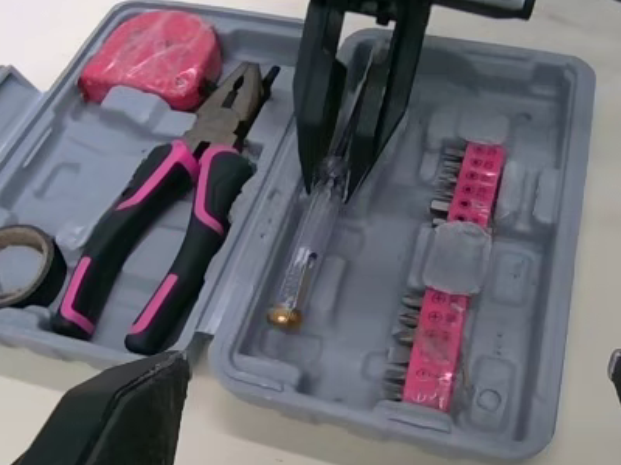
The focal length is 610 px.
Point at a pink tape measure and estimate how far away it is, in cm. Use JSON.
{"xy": [149, 68], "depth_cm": 28.8}
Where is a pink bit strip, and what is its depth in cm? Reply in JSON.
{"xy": [437, 344], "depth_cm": 21.2}
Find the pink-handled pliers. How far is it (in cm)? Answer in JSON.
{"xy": [202, 233], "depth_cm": 23.7}
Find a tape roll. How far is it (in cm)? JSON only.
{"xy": [3, 261], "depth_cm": 24.8}
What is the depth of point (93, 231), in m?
0.245
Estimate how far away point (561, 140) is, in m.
0.264
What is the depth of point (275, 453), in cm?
21.7
